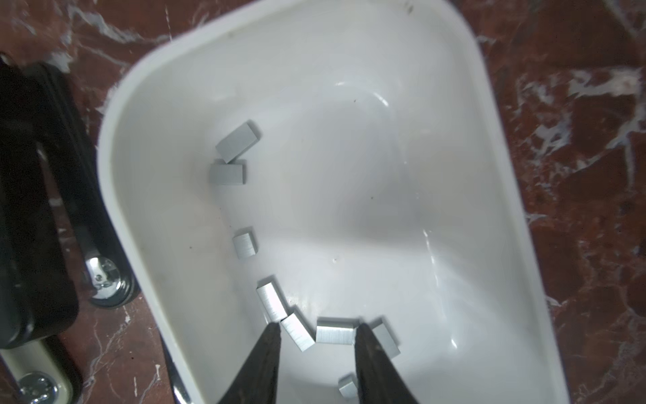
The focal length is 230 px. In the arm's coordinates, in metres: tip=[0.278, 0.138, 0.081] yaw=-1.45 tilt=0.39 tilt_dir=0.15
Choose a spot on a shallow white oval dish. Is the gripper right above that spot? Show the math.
Shallow white oval dish: at (378, 199)
Going straight down, the gripper lands at: (313, 270)
Gap right in the image: about 0.046 m
Gap up in the image: about 0.048 m
Image right, in the arm's axes = (cos(yaw), sin(yaw)) = (cos(-1.45), sin(-1.45)) = (0.121, -0.993)
Image up, in the arm's axes = (-sin(yaw), cos(yaw)) = (0.993, 0.121)
Move = gap right * image right + gap up * image up = 0.046 * (0.121, -0.993) + 0.048 * (0.993, 0.121) = (0.053, -0.040) m
Target = tip + move = (0.278, 0.138) + (0.053, -0.040) = (0.331, 0.098) m
Length of the move = sqrt(0.053^2 + (-0.040)^2) = 0.066 m
Lined up (within 0.02 m)? 0.066 >= 0.02, so no
